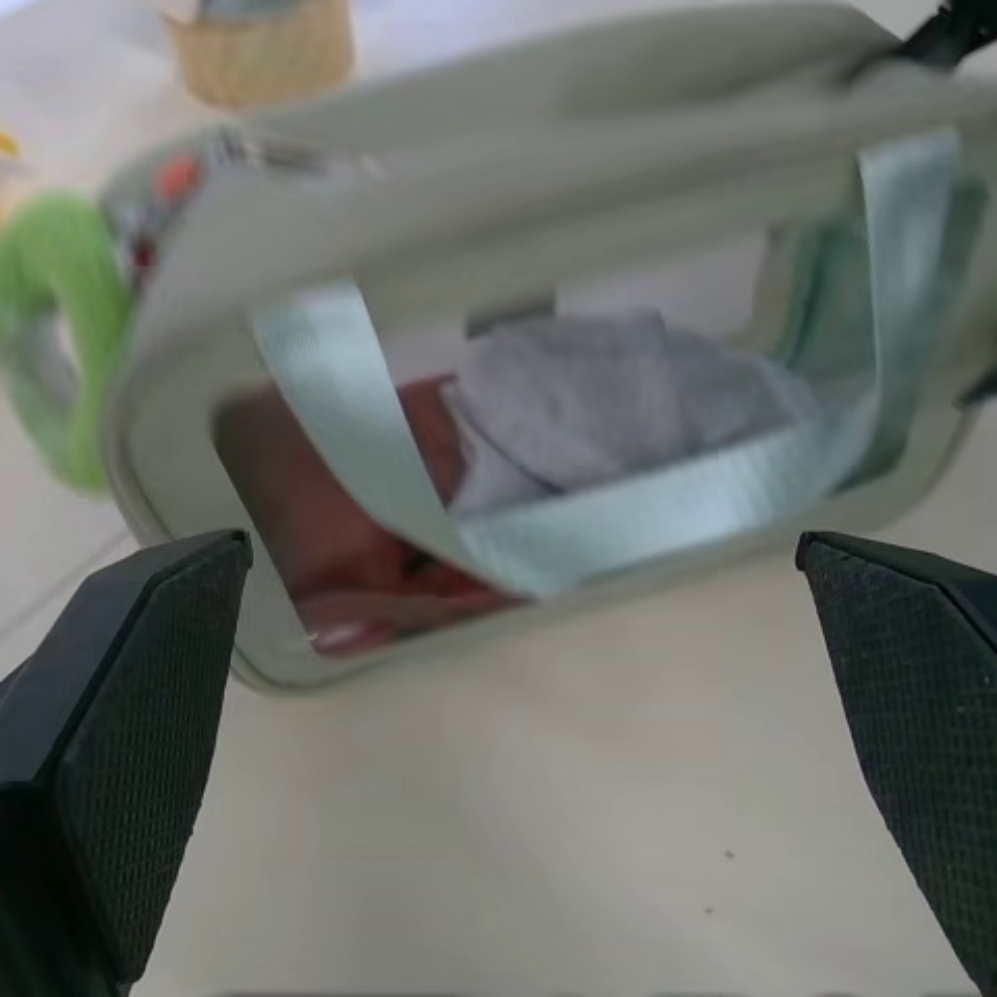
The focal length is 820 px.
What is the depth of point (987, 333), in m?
0.215
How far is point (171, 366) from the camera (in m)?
0.163
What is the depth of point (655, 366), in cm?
23.7
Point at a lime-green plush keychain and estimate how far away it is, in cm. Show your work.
Pixel: (48, 335)
Endpoints: (59, 192), (59, 478)
Apparent span = 478 − 192 = 286 px
Actual span ≈ 6.8 cm
Depth = focal length × actual span / apparent span = 820 × 6.8 / 286 = 19.5 cm
